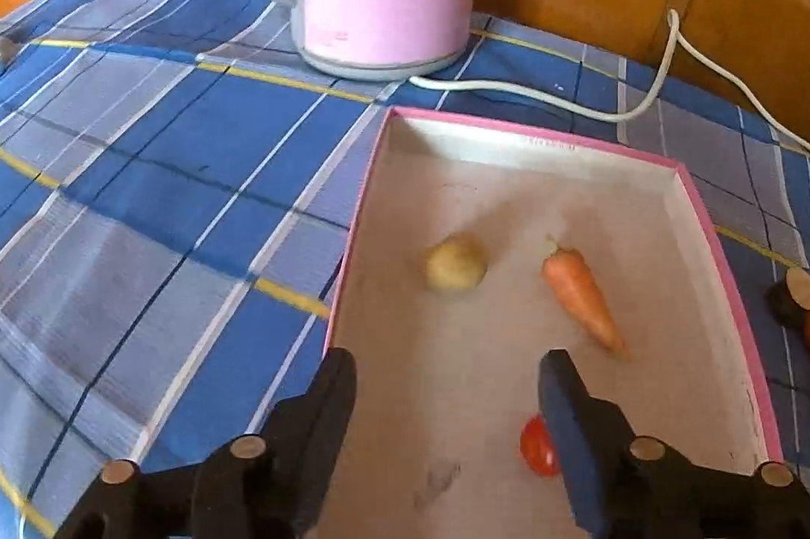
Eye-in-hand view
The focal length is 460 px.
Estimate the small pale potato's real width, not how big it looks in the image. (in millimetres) 28 millimeters
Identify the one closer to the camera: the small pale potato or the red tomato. the red tomato
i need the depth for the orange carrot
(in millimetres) 202 millimeters
